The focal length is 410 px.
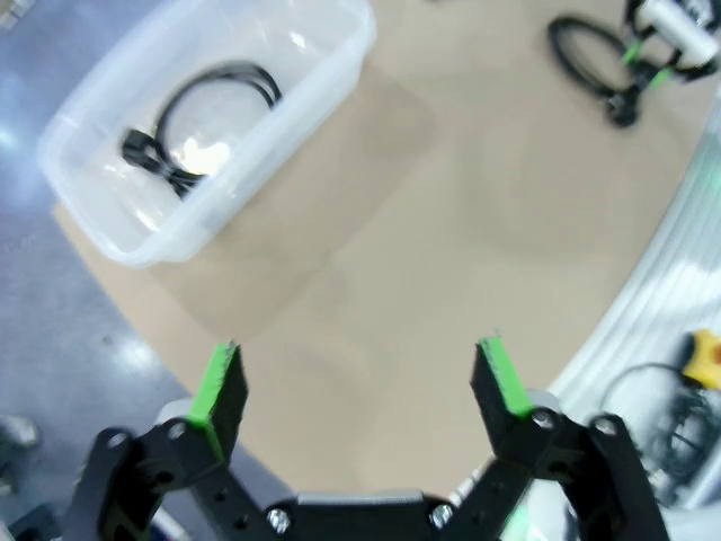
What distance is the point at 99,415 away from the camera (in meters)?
1.294

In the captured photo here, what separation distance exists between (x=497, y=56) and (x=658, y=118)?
0.246 metres

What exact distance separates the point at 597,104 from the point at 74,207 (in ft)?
1.969

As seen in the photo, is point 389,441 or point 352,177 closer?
point 389,441

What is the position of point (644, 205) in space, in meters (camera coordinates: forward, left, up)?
(0.411, -0.350, 0.087)

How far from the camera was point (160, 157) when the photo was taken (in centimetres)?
39.7

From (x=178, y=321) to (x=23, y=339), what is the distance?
62.76 inches

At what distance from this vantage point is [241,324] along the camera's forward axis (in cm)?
41.0

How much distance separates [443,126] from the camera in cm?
42.8

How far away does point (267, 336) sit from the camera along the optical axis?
0.407 m

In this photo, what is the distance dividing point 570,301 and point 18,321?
198.7 centimetres

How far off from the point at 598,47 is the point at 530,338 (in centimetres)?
41.9

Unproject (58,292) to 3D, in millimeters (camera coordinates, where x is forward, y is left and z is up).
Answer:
(1360, 1243, -64)

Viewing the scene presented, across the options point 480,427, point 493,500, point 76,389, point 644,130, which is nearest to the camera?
point 493,500

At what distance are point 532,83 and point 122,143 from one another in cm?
48.9

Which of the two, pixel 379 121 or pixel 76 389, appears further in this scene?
pixel 76 389

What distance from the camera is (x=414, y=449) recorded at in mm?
390

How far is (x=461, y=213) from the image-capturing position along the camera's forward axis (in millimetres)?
416

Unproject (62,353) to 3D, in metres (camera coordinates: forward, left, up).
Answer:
(1.330, 1.207, -0.310)

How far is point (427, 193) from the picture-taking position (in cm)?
42.0

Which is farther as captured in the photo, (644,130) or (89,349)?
(89,349)

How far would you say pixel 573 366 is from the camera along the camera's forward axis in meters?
0.534

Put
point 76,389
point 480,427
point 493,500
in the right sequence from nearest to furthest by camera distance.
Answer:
point 493,500
point 480,427
point 76,389
